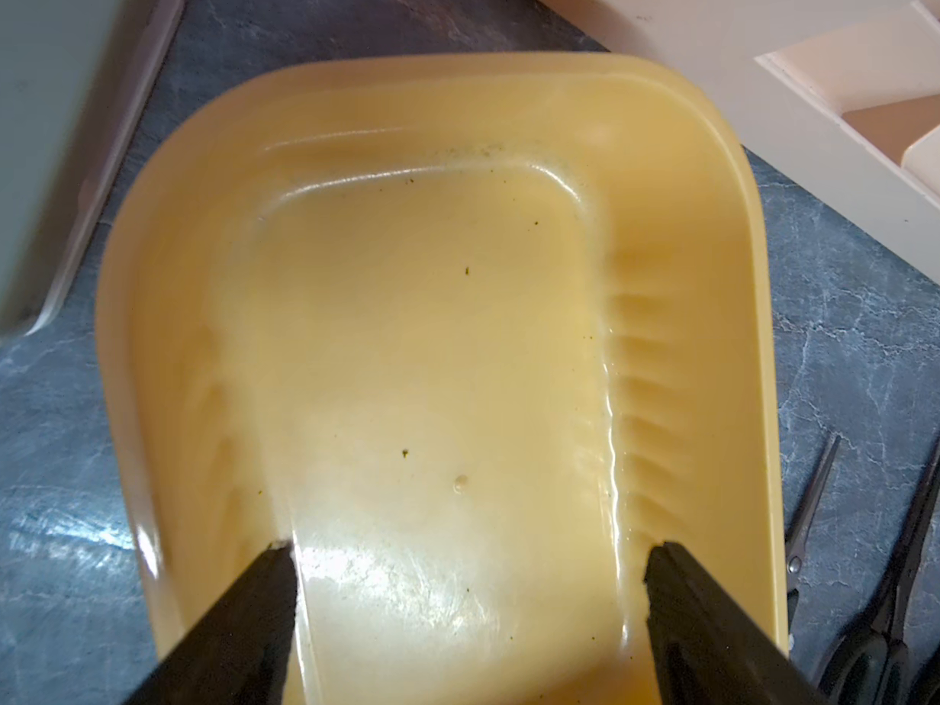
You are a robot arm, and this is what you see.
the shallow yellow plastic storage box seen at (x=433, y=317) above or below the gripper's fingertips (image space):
Above
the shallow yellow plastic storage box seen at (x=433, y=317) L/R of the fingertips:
Left
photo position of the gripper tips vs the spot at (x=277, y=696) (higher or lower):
Higher
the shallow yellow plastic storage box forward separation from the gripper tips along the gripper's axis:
9.5cm
